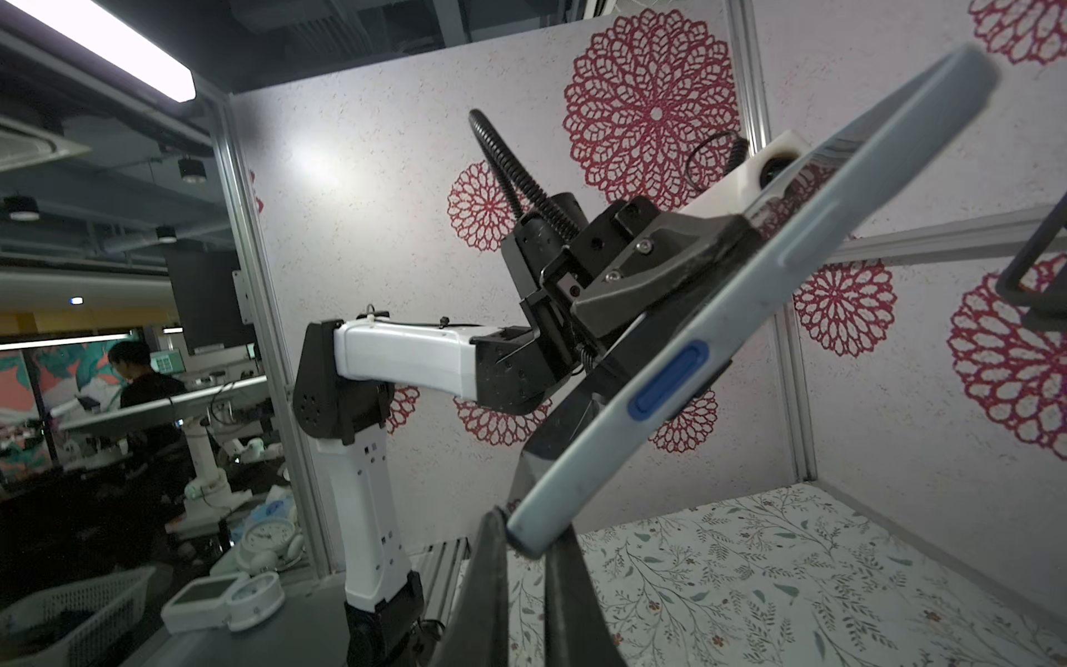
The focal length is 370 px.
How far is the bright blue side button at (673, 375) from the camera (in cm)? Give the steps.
True size ≈ 2.3 cm
Opposite edges: (631, 417), (705, 344)
Size in pixels = √((705 − 631)² + (417 − 344)²) = 104 px
Distance from the camera = focal length × true size ÷ size in pixels = 370 × 2.3 ÷ 104 = 8.2 cm
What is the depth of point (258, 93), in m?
0.745
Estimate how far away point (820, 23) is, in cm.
59.5
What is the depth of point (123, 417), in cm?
77.1
